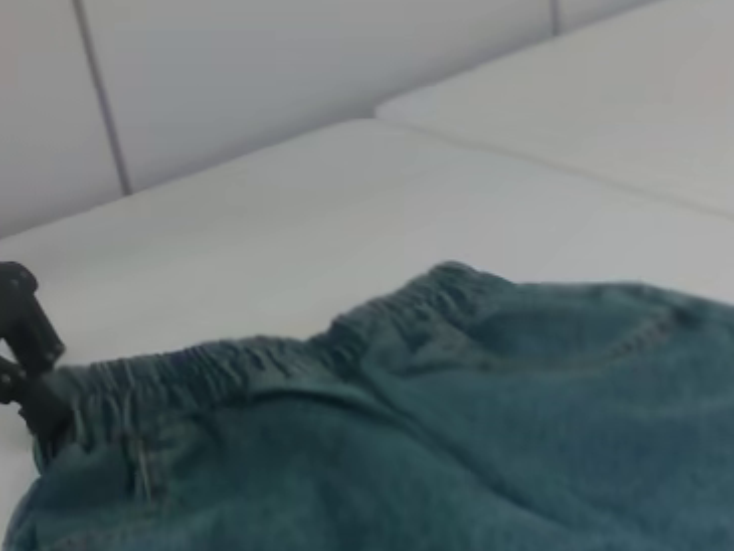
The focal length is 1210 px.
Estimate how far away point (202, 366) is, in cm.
56.4
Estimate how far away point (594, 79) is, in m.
0.884
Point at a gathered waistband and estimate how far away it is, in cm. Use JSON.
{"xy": [200, 385], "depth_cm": 55.8}
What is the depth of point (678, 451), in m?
0.455
